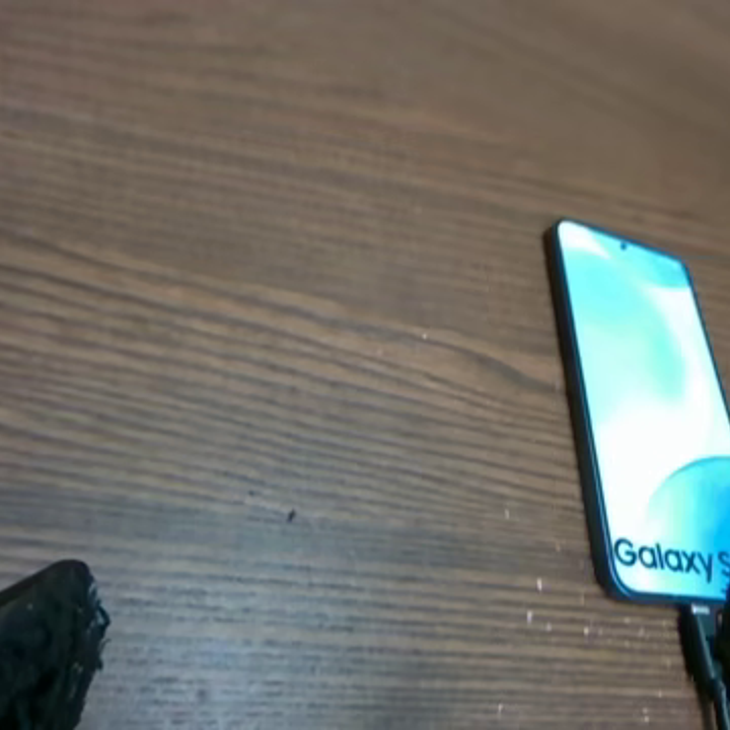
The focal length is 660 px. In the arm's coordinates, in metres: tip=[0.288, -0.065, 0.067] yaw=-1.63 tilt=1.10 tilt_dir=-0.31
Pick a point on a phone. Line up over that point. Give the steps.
Phone: pixel (672, 514)
Where the gripper would land: (272, 675)
Offset right in the image ≈ 0.130 m
Offset up in the image ≈ 0.060 m
Image right, in the arm's axes = (cos(yaw), sin(yaw)) = (cos(-1.63), sin(-1.63)) = (-0.059, -0.998)
Image up, in the arm's axes = (-sin(yaw), cos(yaw)) = (0.998, -0.059)
Move = offset right * image right + offset up * image up = 0.130 * (-0.059, -0.998) + 0.060 * (0.998, -0.059) = (0.052, -0.133) m
Target = tip + move = (0.288, -0.065) + (0.052, -0.133) = (0.340, -0.198) m
Distance to move = sqrt(0.052^2 + (-0.133)^2) = 0.143 m
Lined up already (within 0.02 m)? 0.143 >= 0.02, so no
